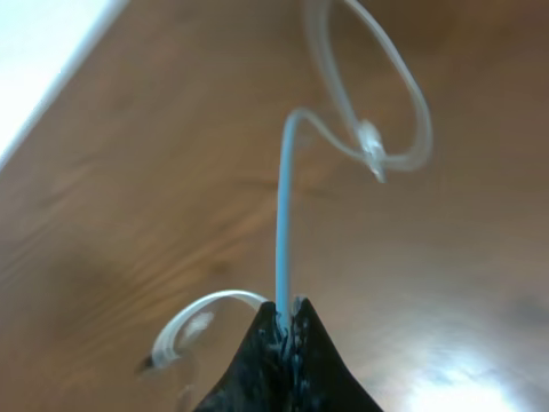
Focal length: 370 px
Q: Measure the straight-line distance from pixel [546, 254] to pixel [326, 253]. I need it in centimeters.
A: 18.1 centimeters
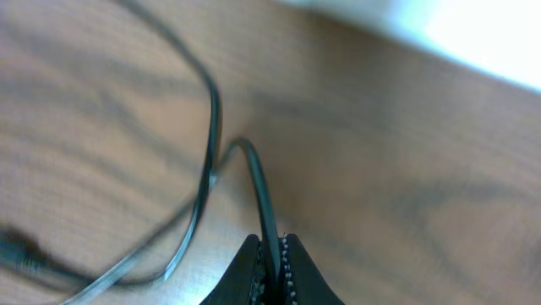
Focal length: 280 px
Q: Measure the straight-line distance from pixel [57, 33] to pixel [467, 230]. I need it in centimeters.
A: 29.0 centimeters
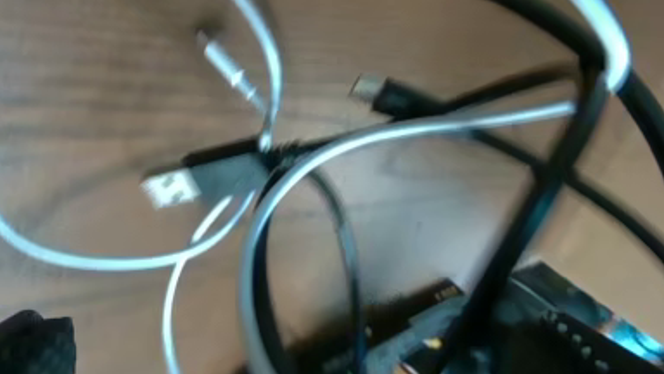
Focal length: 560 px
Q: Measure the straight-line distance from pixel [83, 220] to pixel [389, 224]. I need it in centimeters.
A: 25.5 centimeters
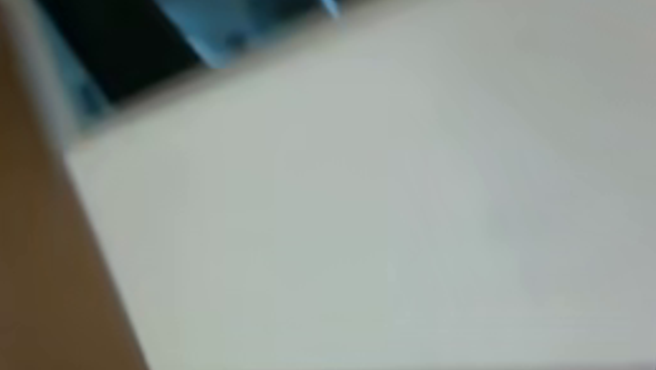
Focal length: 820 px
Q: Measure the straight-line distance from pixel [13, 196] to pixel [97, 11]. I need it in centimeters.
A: 27.2 centimeters
